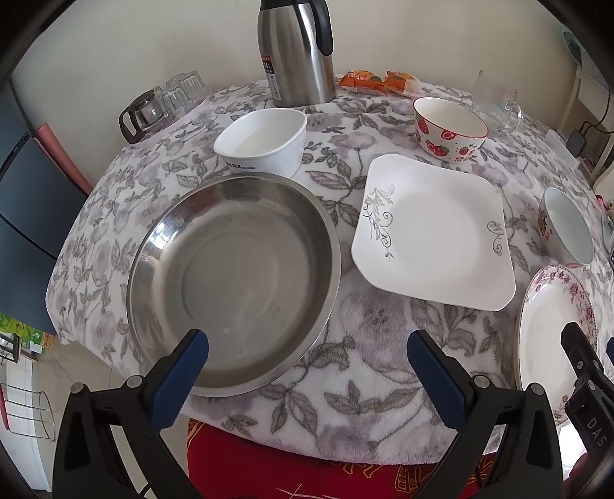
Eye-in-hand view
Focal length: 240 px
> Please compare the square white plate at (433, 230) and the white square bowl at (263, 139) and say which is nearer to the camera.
square white plate
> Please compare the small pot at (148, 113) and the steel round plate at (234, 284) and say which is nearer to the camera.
steel round plate
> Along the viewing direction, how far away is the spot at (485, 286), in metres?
0.174
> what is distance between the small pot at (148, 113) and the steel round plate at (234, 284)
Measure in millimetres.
561
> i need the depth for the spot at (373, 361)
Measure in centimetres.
18.1
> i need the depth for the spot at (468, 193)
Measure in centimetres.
22.0
